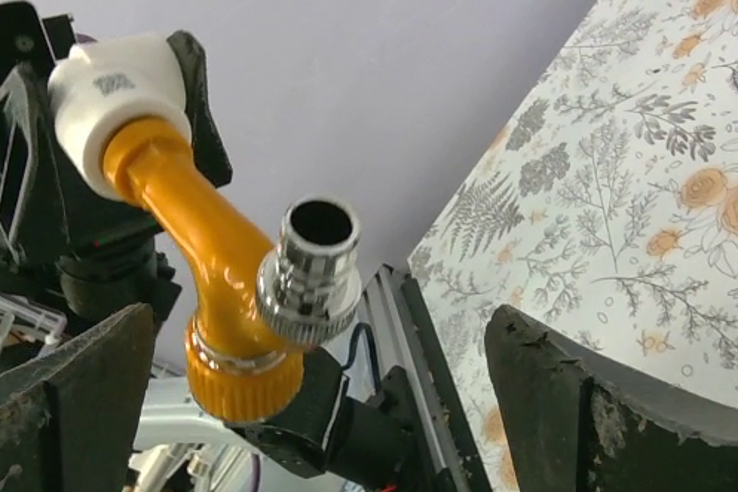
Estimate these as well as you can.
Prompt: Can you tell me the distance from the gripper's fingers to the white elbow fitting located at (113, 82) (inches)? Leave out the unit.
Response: 3.9

